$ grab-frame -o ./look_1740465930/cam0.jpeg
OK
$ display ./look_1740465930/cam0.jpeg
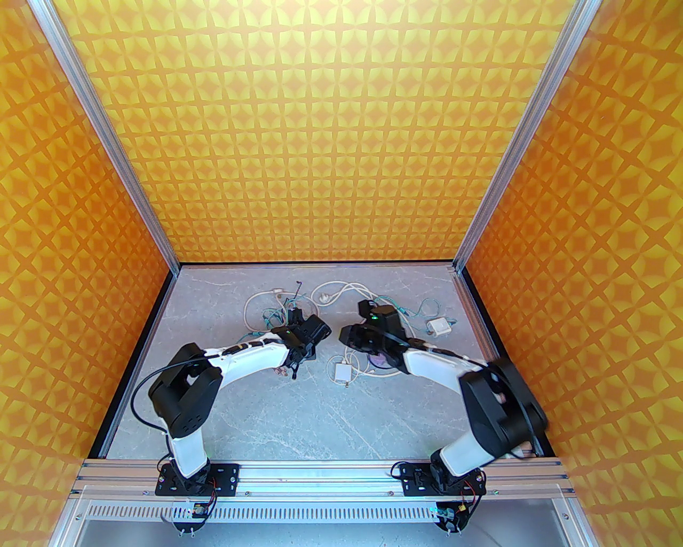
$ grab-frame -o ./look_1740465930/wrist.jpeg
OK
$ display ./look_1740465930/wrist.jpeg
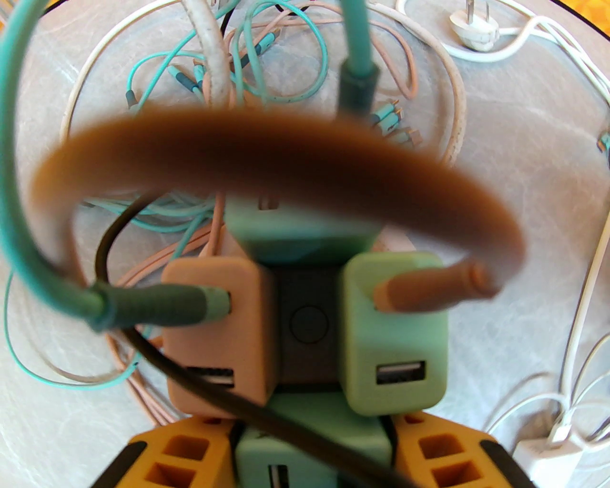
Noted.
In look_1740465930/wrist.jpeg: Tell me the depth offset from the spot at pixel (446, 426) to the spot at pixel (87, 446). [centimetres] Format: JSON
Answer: {"result_cm": 7.1}
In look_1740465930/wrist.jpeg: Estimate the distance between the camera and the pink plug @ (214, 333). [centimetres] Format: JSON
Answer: {"result_cm": 7.0}
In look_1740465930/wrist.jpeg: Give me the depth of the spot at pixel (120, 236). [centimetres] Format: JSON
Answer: {"result_cm": 15.6}
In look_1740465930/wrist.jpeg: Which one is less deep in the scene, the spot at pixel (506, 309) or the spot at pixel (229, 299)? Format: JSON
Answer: {"result": "spot at pixel (229, 299)"}
